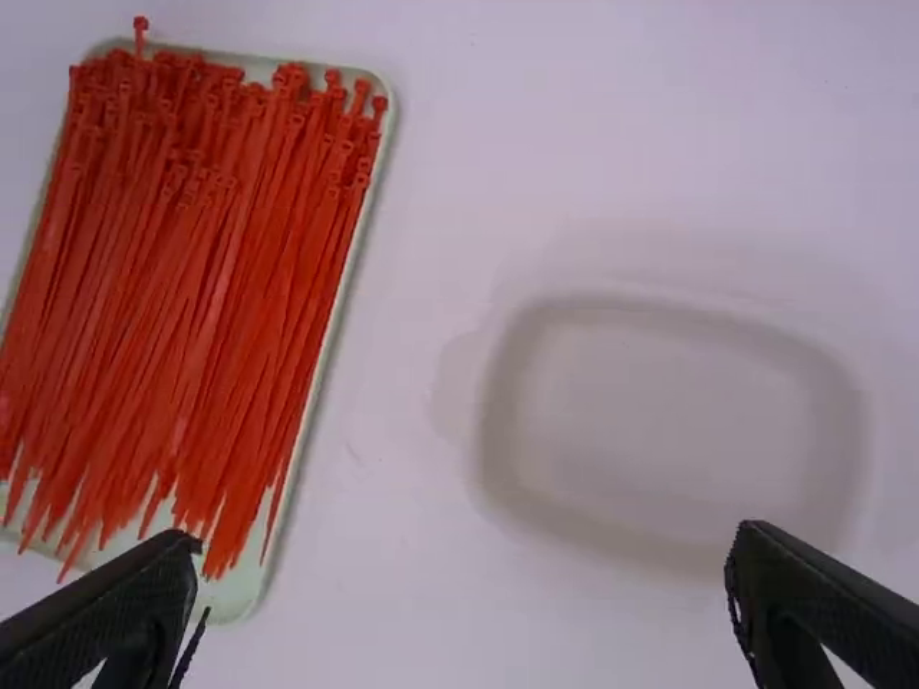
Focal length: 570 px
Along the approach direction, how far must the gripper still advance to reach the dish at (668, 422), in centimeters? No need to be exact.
20 centimeters
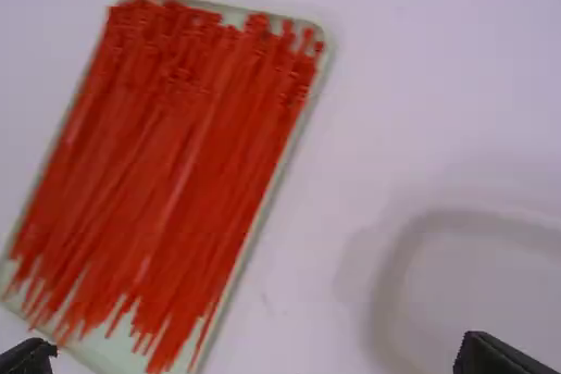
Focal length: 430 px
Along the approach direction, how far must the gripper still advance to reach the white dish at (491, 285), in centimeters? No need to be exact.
18 centimeters
